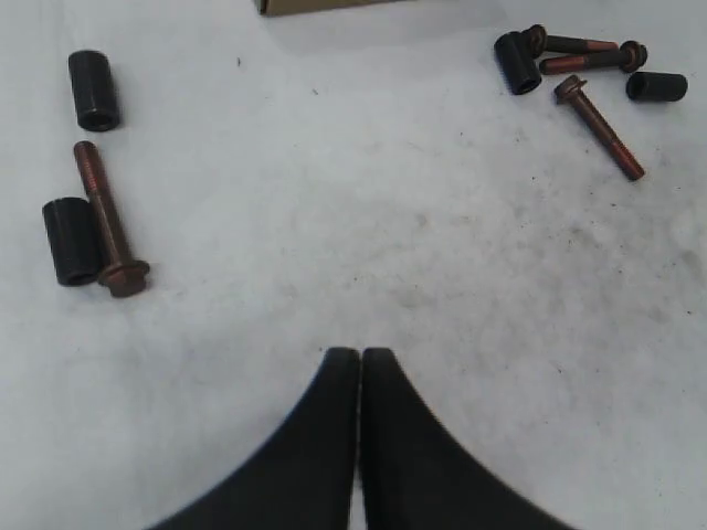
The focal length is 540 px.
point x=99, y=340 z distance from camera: 8.8 inches
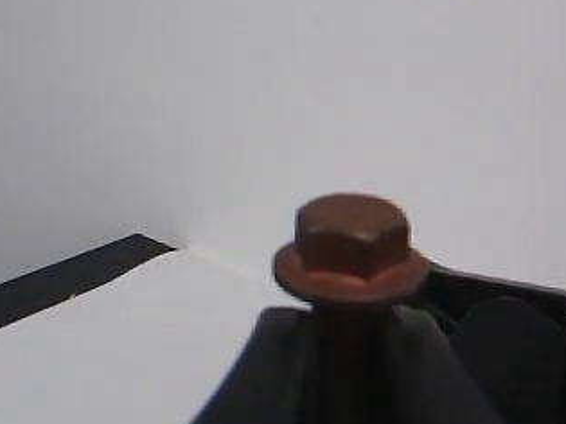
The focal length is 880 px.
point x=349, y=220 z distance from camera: 4.3 inches
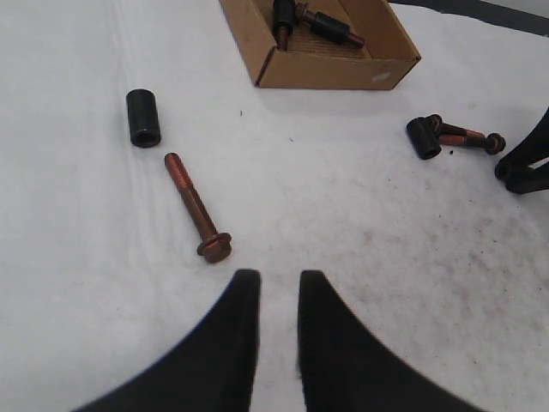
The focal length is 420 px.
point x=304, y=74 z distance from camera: 13.3 inches
